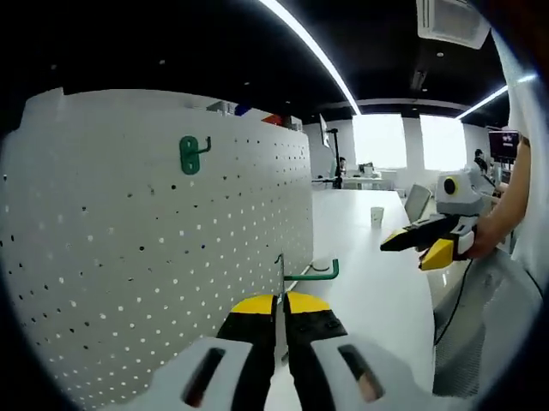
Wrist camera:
Q: Compared with the green hook located at (191, 155), is the table located at (369, 282) farther from the camera?
Options: Yes | No
A: Yes
Q: Let me know whether the paper cup located at (377, 216) is farther from the camera than 0.4 metres.
Options: Yes | No
A: Yes
Q: When you look at this photo, can you tell me which of the two, the point at (338, 194) or the point at (150, 314), is positioned farther away from the camera that took it?
Options: the point at (338, 194) | the point at (150, 314)
A: the point at (338, 194)
Q: Tell me how much more distant the point at (311, 214) is than the point at (369, 324).
Options: 0.236 metres | 1.189 metres | 0.693 metres | 0.404 metres
A: 0.236 metres
Q: Need depth of the white pegboard located at (155, 248) from the camera.
Options: 0.154 metres | 0.447 metres | 0.760 metres | 0.262 metres
A: 0.154 metres
Q: What's the camera's distance to the point at (175, 348)?
Options: 0.306 metres | 0.157 metres
A: 0.157 metres
